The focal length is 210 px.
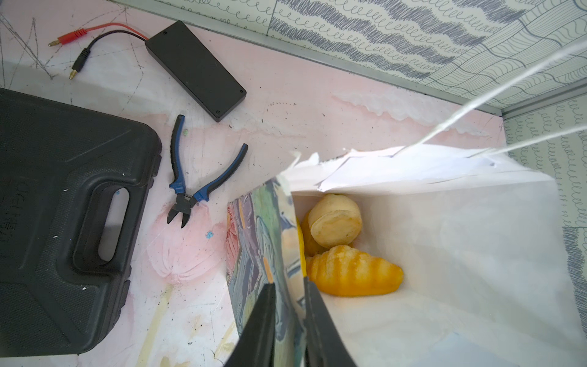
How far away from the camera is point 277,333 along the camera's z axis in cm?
9.5

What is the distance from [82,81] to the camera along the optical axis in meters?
0.281

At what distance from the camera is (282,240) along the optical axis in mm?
82

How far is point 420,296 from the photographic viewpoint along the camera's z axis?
225 mm

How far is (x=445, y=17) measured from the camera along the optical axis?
1.190 ft

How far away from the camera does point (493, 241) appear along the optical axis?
0.555 feet

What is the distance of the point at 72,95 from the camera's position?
0.275 m

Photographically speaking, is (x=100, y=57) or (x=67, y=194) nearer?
(x=67, y=194)

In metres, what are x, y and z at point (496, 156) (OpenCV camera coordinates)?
(0.128, -0.013, 0.127)

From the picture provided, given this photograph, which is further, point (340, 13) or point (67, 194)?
point (340, 13)

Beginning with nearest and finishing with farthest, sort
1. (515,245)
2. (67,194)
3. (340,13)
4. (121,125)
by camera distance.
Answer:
(515,245), (67,194), (121,125), (340,13)

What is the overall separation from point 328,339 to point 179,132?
0.314 metres

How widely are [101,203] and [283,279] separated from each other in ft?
0.885

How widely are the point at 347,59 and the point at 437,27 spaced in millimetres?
167

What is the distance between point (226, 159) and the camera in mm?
332

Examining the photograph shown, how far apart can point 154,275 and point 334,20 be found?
48.0 cm

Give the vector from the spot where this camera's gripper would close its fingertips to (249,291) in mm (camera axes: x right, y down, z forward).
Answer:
(-30, 31, 63)

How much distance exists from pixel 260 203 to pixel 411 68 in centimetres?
54.7

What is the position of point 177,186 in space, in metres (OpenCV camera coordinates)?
(-0.154, 0.010, 0.285)

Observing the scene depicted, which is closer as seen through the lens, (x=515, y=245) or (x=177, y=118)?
(x=515, y=245)

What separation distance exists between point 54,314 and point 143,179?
139mm

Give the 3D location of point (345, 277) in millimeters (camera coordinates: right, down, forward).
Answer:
(68, 112, 249)

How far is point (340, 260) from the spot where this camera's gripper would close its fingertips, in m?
0.181

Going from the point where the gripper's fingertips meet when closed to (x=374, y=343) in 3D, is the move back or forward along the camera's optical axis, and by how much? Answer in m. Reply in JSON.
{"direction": "forward", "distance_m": 0.070}

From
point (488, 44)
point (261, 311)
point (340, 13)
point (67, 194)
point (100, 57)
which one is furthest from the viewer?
point (488, 44)

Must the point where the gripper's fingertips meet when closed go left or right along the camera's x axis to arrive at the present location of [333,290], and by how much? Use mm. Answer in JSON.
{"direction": "right", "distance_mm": 54}

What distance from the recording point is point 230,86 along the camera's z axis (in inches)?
13.02
